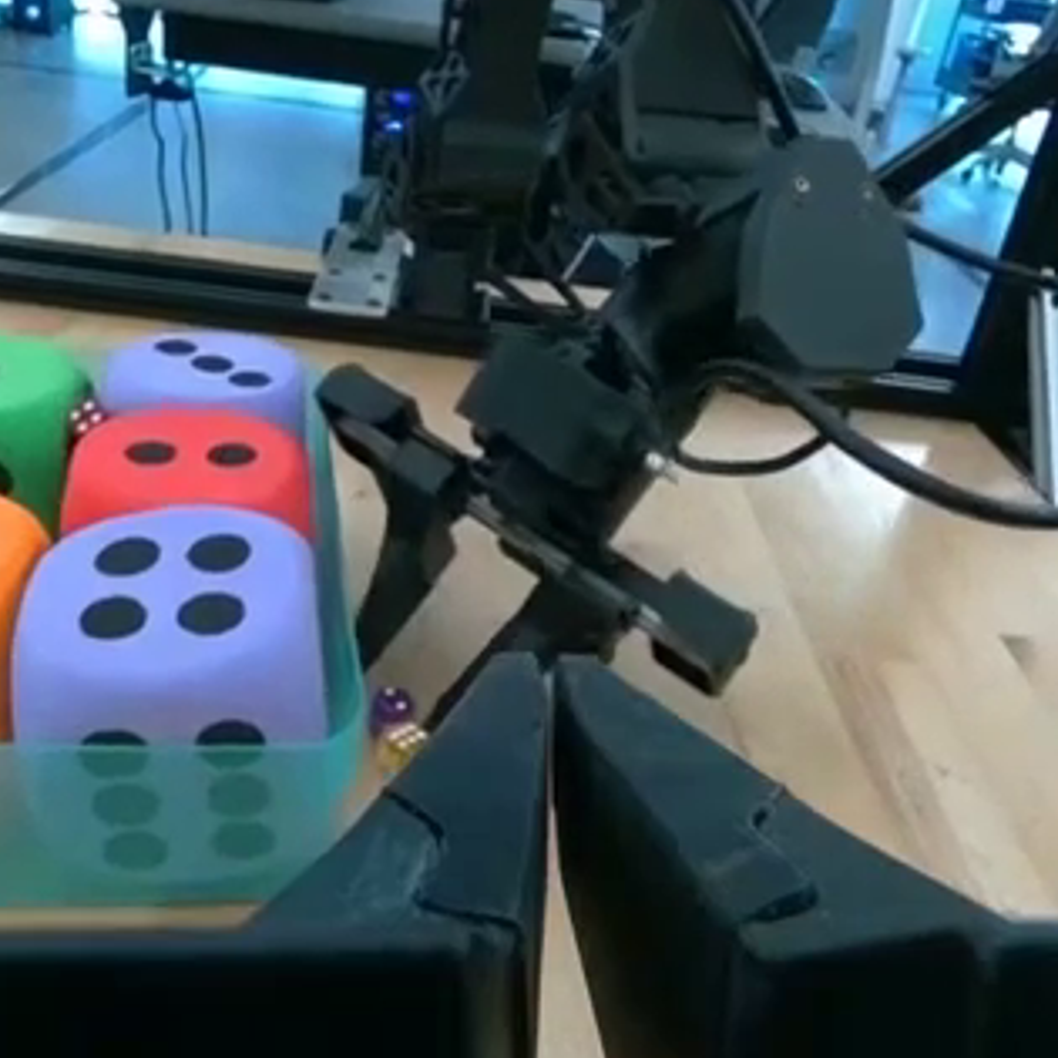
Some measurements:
[request] Moving sideways at a steady speed, the purple die seen at <162, 643> would exit the picture slowest by heading which way, right or left?
a) left
b) right
[reply] b
[request] To get the purple die seen at <162, 643> centred in the shot as soon as possible, should the camera turn right or left?
a) right
b) left
[reply] b
